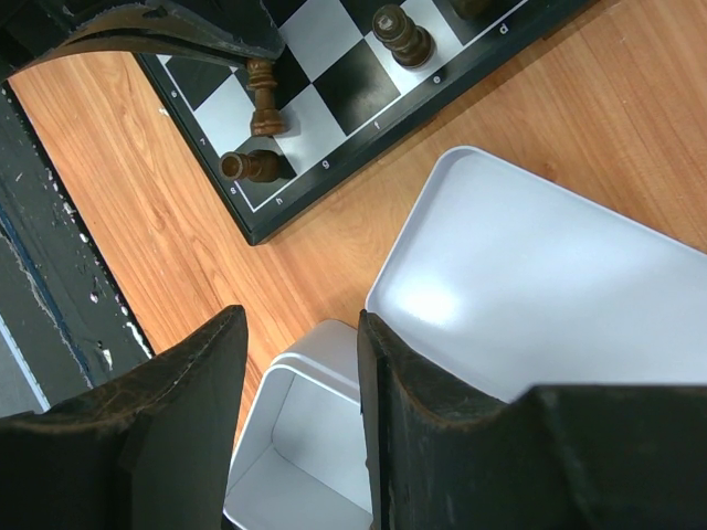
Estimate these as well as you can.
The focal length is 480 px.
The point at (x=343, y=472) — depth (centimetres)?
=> I'd say 27.7 cm.
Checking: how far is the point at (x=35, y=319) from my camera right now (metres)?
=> Approximately 0.341 m.
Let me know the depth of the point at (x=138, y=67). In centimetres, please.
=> 27.5 cm, roughly.
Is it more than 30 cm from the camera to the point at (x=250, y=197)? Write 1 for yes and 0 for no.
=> 0
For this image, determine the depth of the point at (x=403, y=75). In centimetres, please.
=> Somewhere near 21.3 cm.
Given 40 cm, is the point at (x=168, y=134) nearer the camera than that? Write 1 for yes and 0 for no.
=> 1
